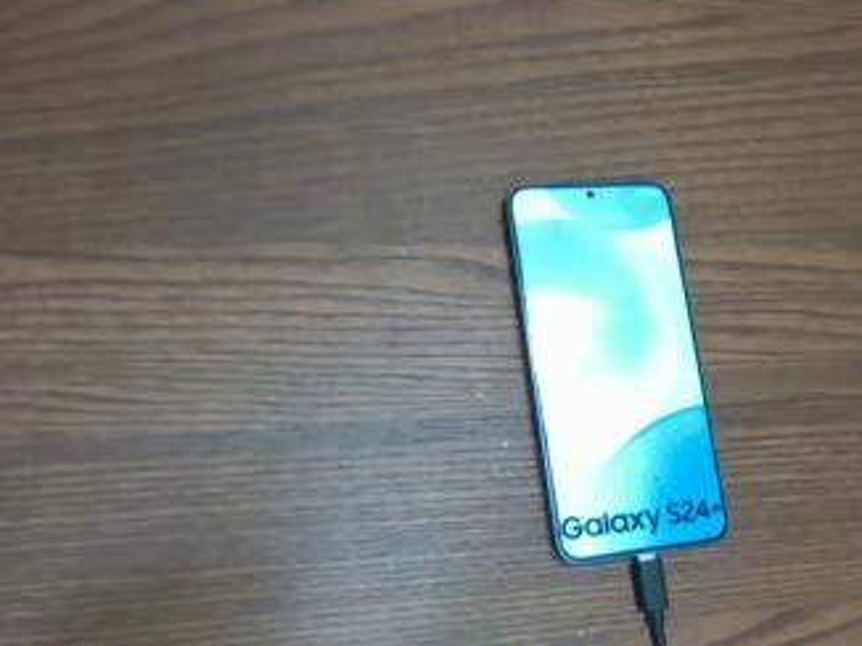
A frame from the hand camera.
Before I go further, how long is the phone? 0.157 m
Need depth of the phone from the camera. 0.364 m
